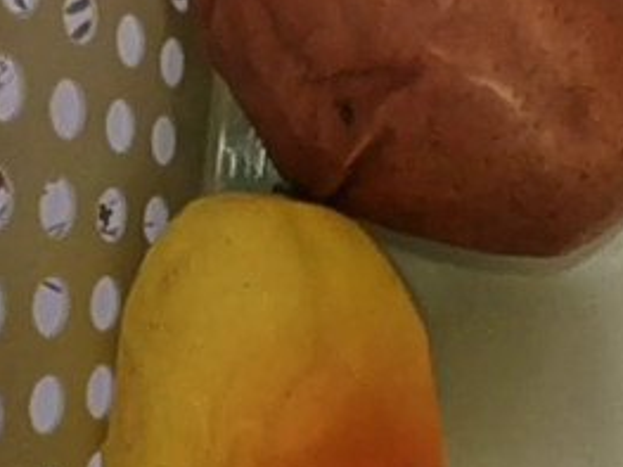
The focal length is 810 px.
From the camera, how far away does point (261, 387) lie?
10.7 cm

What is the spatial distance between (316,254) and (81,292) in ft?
0.130

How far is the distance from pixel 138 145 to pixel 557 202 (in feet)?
0.236

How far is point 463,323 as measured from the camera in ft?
0.499

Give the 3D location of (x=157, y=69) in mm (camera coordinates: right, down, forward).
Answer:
(-28, -30, 144)

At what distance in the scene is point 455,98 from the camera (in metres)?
0.107

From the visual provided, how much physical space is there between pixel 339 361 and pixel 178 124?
0.065 m

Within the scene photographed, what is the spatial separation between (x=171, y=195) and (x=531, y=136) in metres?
0.074

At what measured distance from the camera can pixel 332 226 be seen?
0.119 meters

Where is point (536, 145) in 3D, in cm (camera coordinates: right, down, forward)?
(3.0, -1.2, 10.6)

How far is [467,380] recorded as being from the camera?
0.495 ft

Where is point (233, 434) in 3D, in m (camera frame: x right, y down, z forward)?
(-0.011, 0.027, 0.107)

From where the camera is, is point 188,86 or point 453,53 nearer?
point 453,53

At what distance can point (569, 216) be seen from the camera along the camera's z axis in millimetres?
115

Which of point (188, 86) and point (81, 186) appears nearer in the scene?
point (81, 186)

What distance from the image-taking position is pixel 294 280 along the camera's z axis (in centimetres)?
11.1

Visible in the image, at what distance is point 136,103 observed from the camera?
0.138 metres

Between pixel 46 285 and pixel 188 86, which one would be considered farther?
pixel 188 86

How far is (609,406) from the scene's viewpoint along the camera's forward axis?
0.144 m

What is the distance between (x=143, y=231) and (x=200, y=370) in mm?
43
